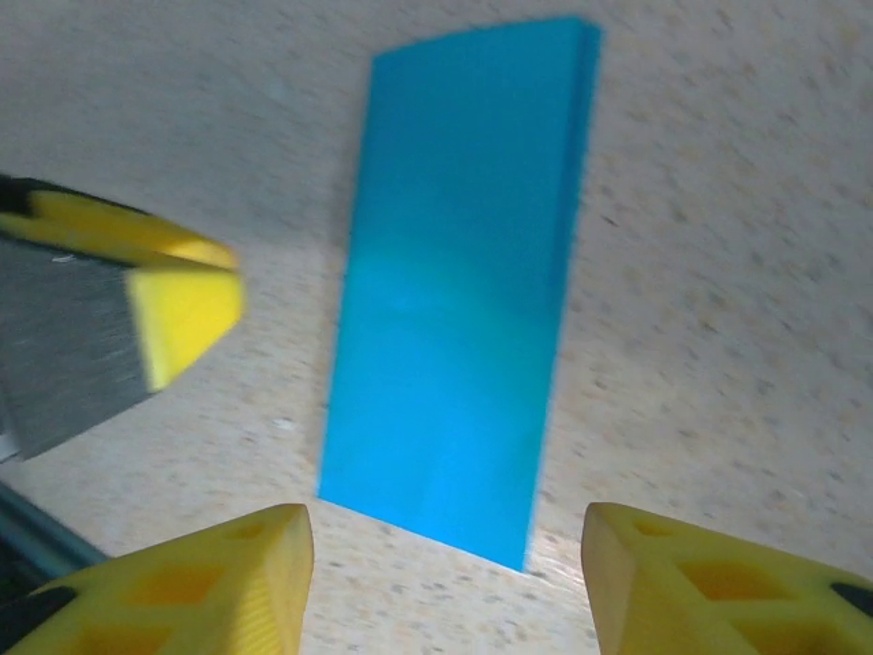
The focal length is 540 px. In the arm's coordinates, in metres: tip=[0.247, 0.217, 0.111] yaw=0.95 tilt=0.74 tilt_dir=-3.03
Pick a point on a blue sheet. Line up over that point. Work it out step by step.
Blue sheet: at (478, 130)
Spot straight below the gripper: (602, 451)
Offset right in the picture ≈ -0.042 m
Offset up in the picture ≈ 0.120 m
Picture right, in the arm's axes = (cos(yaw), sin(yaw)) = (cos(0.95), sin(0.95)) = (0.582, 0.813)
Picture up, in the arm's axes = (-sin(yaw), cos(yaw)) = (-0.813, 0.582)
Move = offset right × picture right + offset up × picture up = -0.042 × (0.582, 0.813) + 0.120 × (-0.813, 0.582) = (-0.122, 0.036) m
Goal = tip + move = (0.247, 0.217) + (-0.122, 0.036) = (0.125, 0.253) m
Distance to move = √((-0.122)² + 0.036²) = 0.127 m
Already lined up (within 0.02 m)? 0.127 ≥ 0.02, so no
